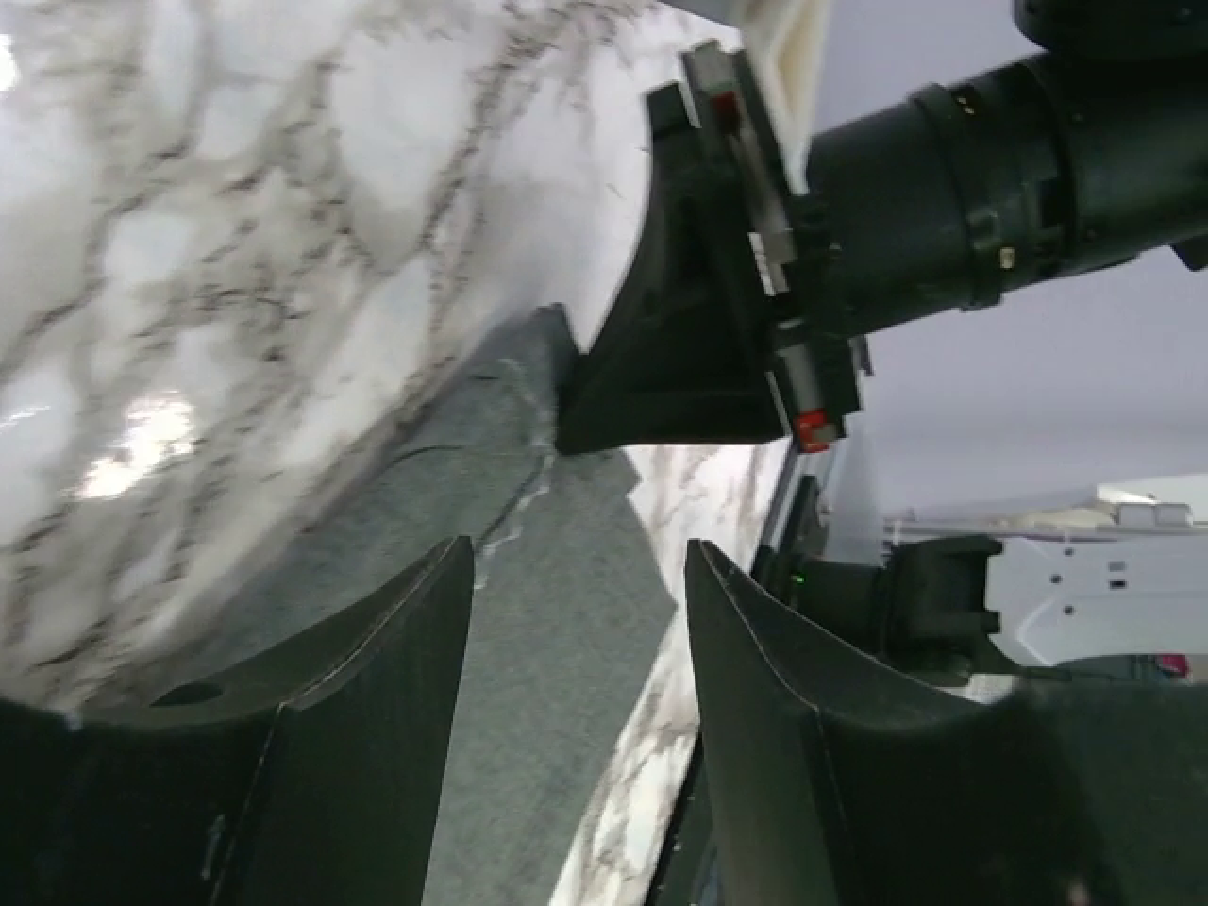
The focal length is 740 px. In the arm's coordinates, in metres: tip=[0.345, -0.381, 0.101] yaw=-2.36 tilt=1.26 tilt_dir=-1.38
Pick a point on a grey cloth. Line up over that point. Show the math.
Grey cloth: pixel (572, 608)
Going straight down, the gripper lands at: (316, 542)
Gap right in the picture: about 0.107 m
Gap up in the picture: about -0.030 m
Picture right, in the arm's axes = (cos(yaw), sin(yaw)) = (cos(-2.36), sin(-2.36)) = (-0.710, -0.704)
Picture up, in the arm's axes = (-sin(yaw), cos(yaw)) = (0.704, -0.710)
Move = gap right * picture right + gap up * picture up = 0.107 * (-0.710, -0.704) + (-0.030) * (0.704, -0.710) = (-0.097, -0.054) m
Target = tip + move = (0.345, -0.381) + (-0.097, -0.054) = (0.248, -0.435) m
Length of the move = sqrt((-0.097)^2 + (-0.054)^2) = 0.111 m
Lined up before moving (within 0.02 m)? 0.111 >= 0.02, so no
